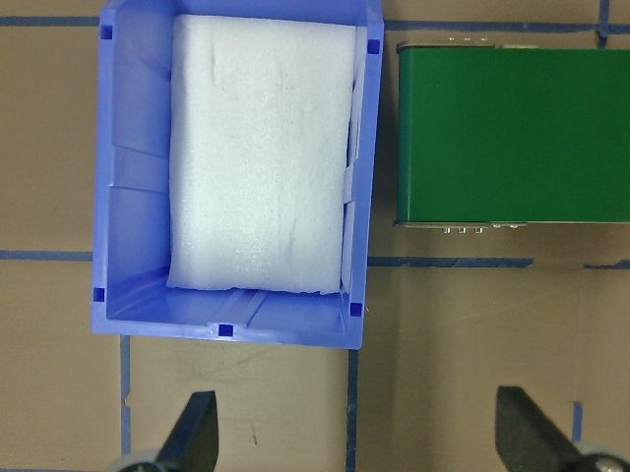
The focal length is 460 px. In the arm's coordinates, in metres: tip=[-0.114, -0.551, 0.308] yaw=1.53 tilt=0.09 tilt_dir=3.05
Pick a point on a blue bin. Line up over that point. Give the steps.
Blue bin: pixel (134, 304)
Spot straight below the gripper: (331, 291)
Error right in the image ~ -0.164 m
Error up in the image ~ 0.002 m
Image right, in the arm's axes = (cos(yaw), sin(yaw)) = (cos(1.53), sin(1.53)) = (0.041, 0.999)
Image up, in the arm's axes = (-sin(yaw), cos(yaw)) = (-0.999, 0.041)
Move = error right * image right + error up * image up = -0.164 * (0.041, 0.999) + 0.002 * (-0.999, 0.041) = (-0.009, -0.164) m
Goal = tip + move = (-0.114, -0.551) + (-0.009, -0.164) = (-0.123, -0.715) m
Distance to move = sqrt((-0.009)**2 + (-0.164)**2) = 0.164 m
Lined up before moving (within 0.02 m)? 0.164 >= 0.02, so no
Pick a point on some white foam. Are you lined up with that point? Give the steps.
White foam: pixel (261, 93)
Spot straight below the gripper: (331, 291)
Error right in the image ~ -0.063 m
Error up in the image ~ 0.190 m
Image right, in the arm's axes = (cos(yaw), sin(yaw)) = (cos(1.53), sin(1.53)) = (0.041, 0.999)
Image up, in the arm's axes = (-sin(yaw), cos(yaw)) = (-0.999, 0.041)
Move = error right * image right + error up * image up = -0.063 * (0.041, 0.999) + 0.190 * (-0.999, 0.041) = (-0.192, -0.055) m
Goal = tip + move = (-0.114, -0.551) + (-0.192, -0.055) = (-0.306, -0.606) m
Distance to move = sqrt((-0.192)**2 + (-0.055)**2) = 0.200 m
Lined up (within 0.02 m)? 0.200 >= 0.02, so no
